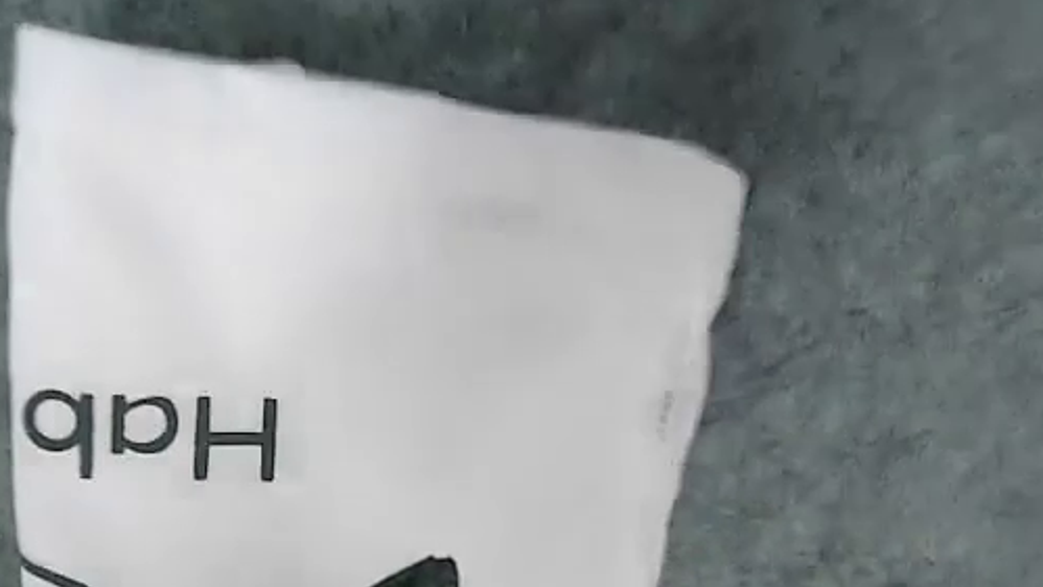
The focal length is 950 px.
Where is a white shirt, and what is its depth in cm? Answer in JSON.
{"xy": [358, 389], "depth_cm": 21.3}
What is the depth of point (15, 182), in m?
0.20
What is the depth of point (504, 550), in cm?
22.2
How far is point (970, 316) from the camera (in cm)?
22.3
